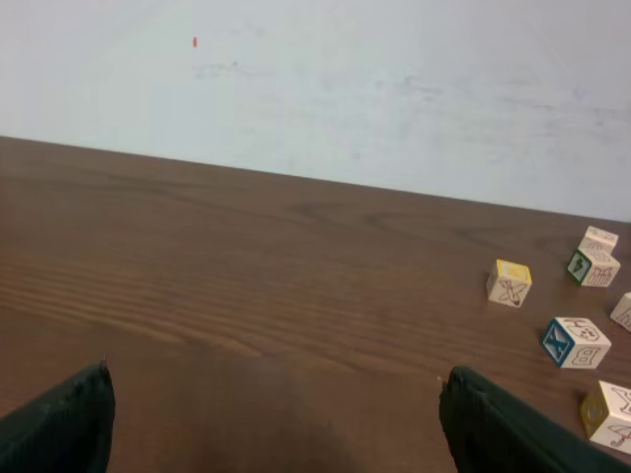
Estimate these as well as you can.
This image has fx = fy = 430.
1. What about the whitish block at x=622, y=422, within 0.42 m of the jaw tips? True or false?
True.
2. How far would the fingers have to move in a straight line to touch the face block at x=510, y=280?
0.369 m.
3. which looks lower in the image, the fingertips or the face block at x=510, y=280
The fingertips.
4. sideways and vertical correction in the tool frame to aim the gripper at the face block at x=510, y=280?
Right: 0.215 m and down: 0.137 m.
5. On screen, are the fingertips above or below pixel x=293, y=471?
Above.
